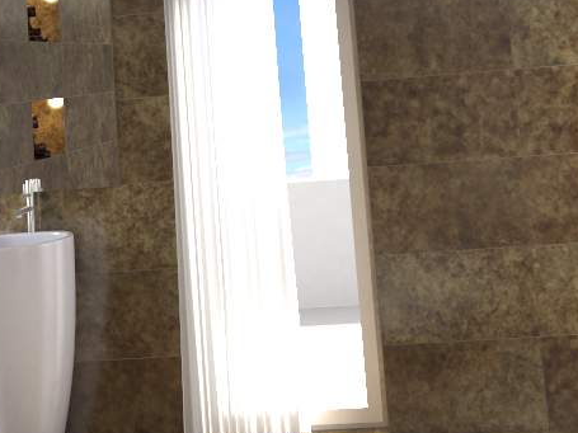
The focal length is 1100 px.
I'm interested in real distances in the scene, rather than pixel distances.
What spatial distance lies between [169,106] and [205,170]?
31 centimetres

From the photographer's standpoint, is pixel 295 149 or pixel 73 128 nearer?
pixel 73 128

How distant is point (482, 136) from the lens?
4572 millimetres

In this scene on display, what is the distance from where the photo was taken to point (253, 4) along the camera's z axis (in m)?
4.57

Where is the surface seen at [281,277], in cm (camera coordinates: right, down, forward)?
(-3, 23, 470)

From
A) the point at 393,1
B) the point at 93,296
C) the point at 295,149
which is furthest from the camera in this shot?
the point at 295,149

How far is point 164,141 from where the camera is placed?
4.74 meters

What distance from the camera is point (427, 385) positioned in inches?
187

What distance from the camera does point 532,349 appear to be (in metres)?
4.67

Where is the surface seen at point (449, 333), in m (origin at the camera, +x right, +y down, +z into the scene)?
(0.65, 0.45, 4.70)

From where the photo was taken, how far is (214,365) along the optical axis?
15.7ft

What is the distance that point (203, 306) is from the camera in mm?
4759

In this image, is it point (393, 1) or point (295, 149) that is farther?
point (295, 149)

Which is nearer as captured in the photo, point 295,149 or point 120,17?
point 120,17

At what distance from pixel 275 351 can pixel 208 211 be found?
620 millimetres

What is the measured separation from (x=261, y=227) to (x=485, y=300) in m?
0.96

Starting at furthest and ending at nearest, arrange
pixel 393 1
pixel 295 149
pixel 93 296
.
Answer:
pixel 295 149, pixel 93 296, pixel 393 1

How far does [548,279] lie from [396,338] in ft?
2.16

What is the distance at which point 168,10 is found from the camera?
4.62 meters

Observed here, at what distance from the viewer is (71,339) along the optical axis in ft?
15.3

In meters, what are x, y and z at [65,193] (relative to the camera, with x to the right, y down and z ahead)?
(-0.95, -0.10, 4.82)

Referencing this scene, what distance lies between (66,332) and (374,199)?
1332 millimetres

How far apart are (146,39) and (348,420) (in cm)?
179
